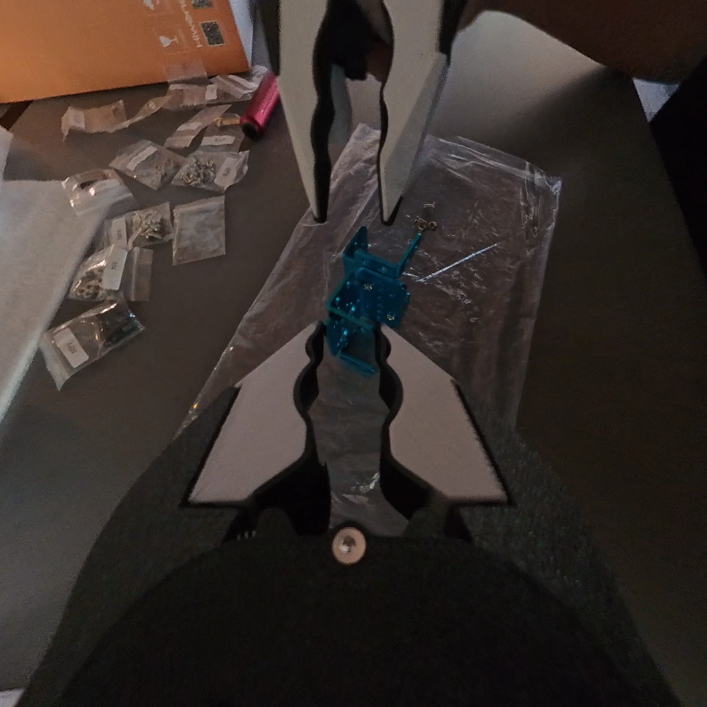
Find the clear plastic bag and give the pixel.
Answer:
[478,306]

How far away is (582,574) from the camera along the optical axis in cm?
5.1

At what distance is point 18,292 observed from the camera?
0.683ft

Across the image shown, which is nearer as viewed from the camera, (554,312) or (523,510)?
(523,510)

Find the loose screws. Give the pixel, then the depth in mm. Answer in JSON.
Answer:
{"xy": [424, 222], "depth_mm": 217}

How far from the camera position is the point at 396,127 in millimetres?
128

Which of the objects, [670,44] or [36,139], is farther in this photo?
[36,139]

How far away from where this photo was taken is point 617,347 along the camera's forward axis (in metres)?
0.177

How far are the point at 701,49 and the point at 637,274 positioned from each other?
7.95 inches

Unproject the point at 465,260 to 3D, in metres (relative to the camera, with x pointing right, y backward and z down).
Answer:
(0.077, -0.205, -0.064)

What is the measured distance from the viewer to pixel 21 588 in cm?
14.6

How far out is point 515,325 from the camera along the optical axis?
0.185 meters

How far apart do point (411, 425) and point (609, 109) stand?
1.151 ft

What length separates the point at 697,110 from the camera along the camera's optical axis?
20.1cm

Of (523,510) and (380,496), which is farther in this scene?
(380,496)

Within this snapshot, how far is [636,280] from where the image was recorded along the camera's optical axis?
19.2cm

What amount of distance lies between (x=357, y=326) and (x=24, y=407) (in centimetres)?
21.1

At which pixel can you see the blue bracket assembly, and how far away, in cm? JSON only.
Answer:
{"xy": [367, 298], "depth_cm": 15.6}

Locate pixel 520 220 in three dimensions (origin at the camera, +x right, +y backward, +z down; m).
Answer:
(0.121, -0.215, -0.097)

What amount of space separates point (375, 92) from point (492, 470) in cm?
34.3
